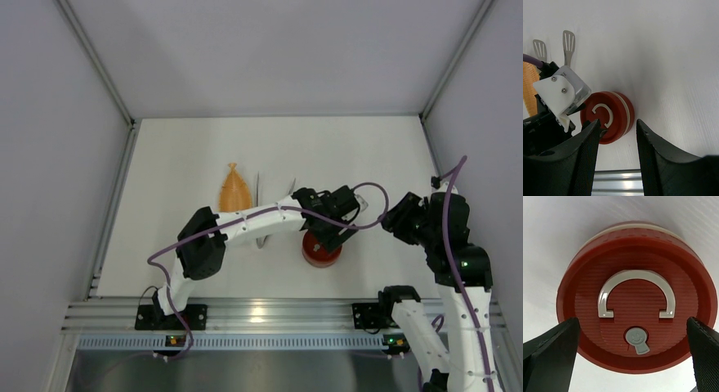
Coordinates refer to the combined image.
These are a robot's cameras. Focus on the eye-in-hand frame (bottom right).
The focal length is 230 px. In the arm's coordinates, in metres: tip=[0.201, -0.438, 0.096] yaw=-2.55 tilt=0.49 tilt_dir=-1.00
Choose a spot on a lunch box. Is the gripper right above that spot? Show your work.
Lunch box: at (636, 299)
Going straight down, the gripper lands at: (631, 312)
Gap right in the image ≈ 0.004 m
Gap up in the image ≈ 0.011 m
Image right, in the arm's axes = (cos(yaw), sin(yaw)) = (cos(-2.55), sin(-2.55)) = (-0.830, -0.558)
Image up, in the arm's axes = (-sin(yaw), cos(yaw)) = (0.558, -0.830)
Move = gap right × image right + gap up × image up = 0.004 × (-0.830, -0.558) + 0.011 × (0.558, -0.830) = (0.003, -0.011) m
Target = tip + move = (0.201, -0.438) + (0.003, -0.011) = (0.204, -0.449) m
Length of the move = √(0.003² + (-0.011)²) = 0.011 m
Lined up (within 0.02 m)? 0.011 < 0.02, so yes
